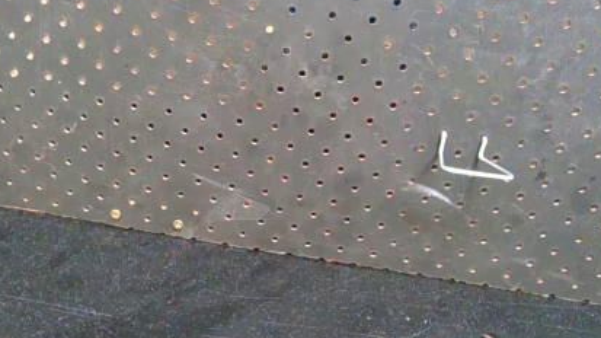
- what is distance of pixel column 48, row 85 to the camera
- 12.9in.
- What depth does the camera see pixel column 533, row 35 at?
- 12.5in.
- Compared with pixel column 508, row 10, is pixel column 408, row 293 farther from the camera?
- Yes.
- If I drew a straight line from pixel column 19, row 255 to pixel column 533, row 35, how long would it be?
- 14.9in.
- Camera-to-pixel column 19, row 255 range?
- 12.6in.
- What's the camera's distance to pixel column 112, row 42?
- 12.5in.
